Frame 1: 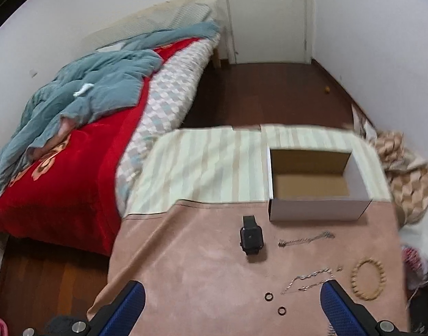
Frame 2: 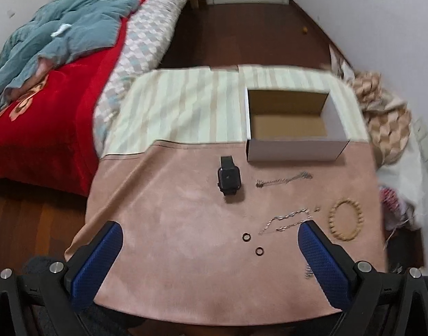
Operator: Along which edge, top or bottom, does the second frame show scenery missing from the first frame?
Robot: bottom
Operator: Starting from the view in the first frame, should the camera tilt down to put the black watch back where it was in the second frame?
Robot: yes
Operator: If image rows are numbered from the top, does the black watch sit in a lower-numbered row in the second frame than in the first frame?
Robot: yes
